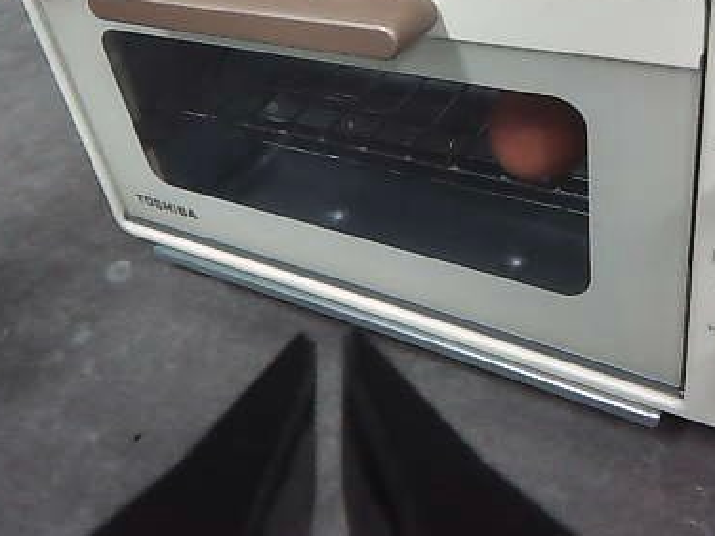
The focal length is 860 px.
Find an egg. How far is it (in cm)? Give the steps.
Position in the image: (540, 140)
Opposite edges: (489, 131), (586, 146)
Size in the image = √((586 - 489)² + (146 - 131)²) = 98 px
True size ≈ 3.3 cm
Distance = focal length × true size / size in the image = 860 × 3.3 / 98 = 29.0 cm
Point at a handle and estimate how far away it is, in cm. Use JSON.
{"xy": [370, 25], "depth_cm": 25.8}
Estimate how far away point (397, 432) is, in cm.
9.0
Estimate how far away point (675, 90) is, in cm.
24.6
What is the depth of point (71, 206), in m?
0.54
